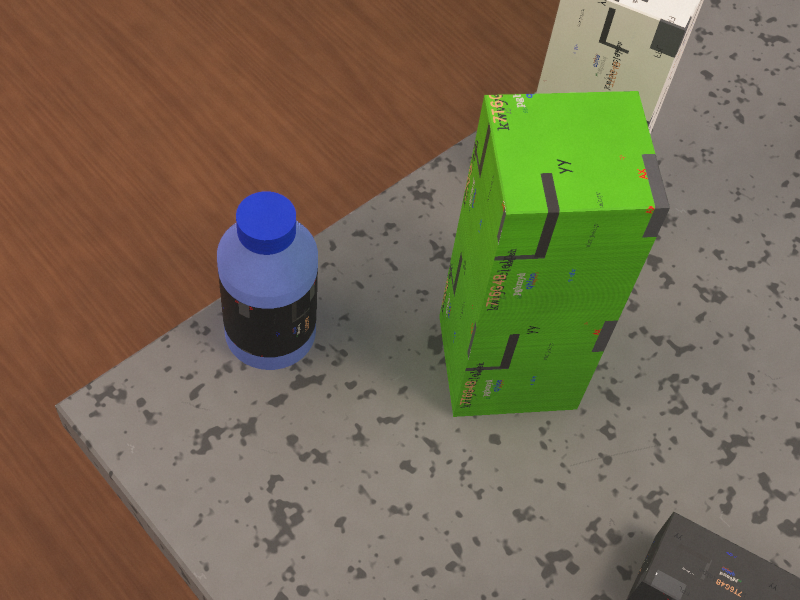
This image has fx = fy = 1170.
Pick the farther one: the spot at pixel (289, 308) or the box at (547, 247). the spot at pixel (289, 308)
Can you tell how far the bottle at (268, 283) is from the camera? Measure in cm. 59.8 centimetres
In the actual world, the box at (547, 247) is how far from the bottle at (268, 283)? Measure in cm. 15.5 centimetres
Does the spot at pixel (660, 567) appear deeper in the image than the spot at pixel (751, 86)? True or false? false
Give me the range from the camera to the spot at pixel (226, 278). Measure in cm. 60.5 centimetres
